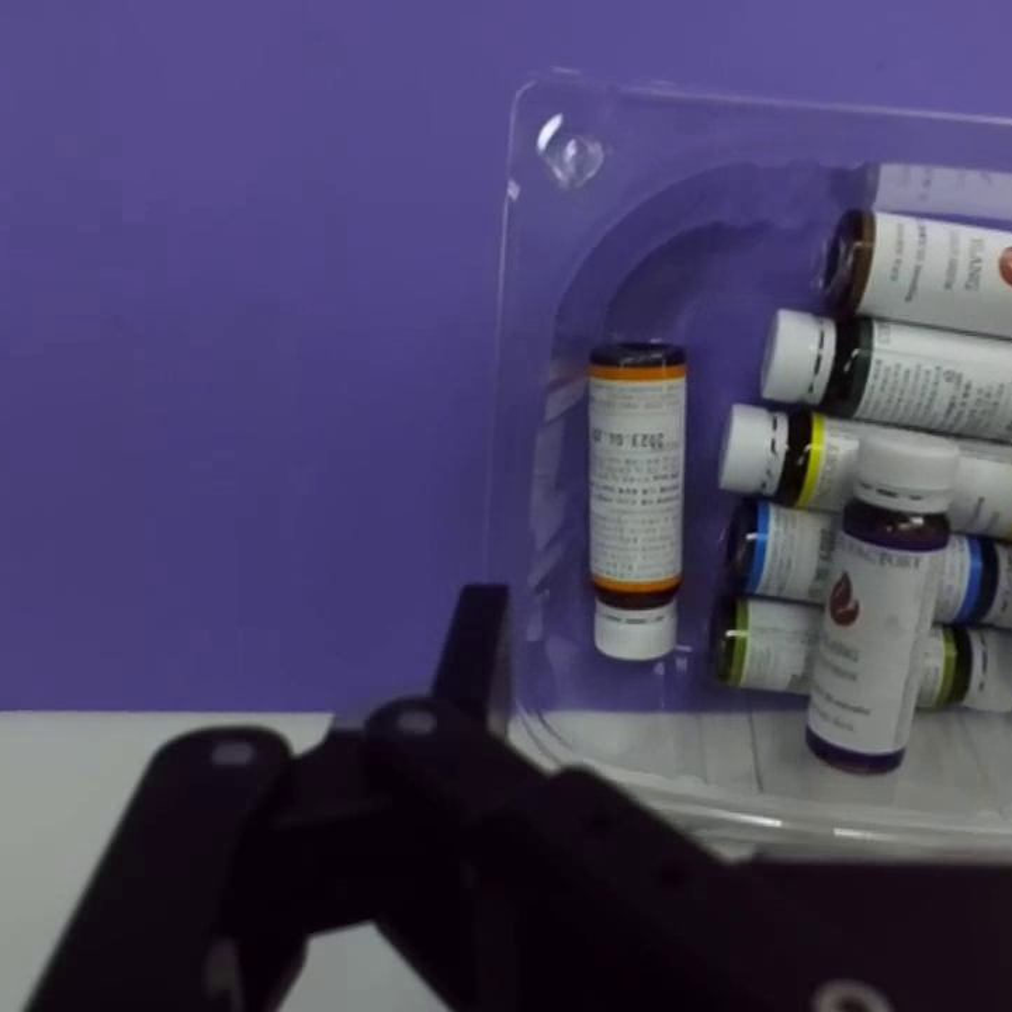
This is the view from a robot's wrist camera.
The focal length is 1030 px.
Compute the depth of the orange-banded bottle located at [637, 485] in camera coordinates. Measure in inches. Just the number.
9.8
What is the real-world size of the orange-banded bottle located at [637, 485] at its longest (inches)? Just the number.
3.2
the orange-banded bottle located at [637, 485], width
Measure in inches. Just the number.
0.9
